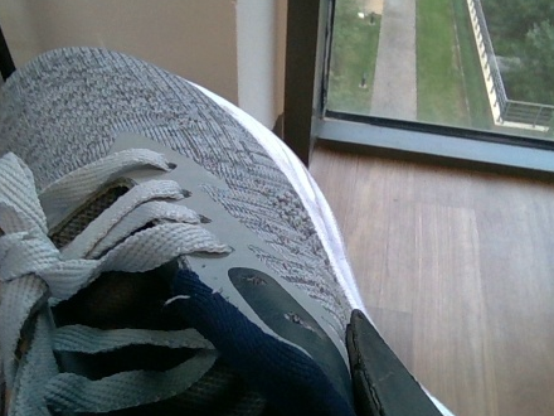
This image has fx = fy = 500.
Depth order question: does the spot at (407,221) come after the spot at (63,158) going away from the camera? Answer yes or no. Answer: yes
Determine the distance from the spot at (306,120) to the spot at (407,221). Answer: That's roughly 26.9cm.
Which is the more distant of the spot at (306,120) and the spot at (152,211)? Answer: The spot at (306,120) is farther.
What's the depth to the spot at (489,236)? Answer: 88.4cm from the camera.
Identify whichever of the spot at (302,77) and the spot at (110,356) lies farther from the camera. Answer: It would be the spot at (302,77).
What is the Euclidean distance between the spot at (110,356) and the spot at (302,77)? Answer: They're about 72.4cm apart.
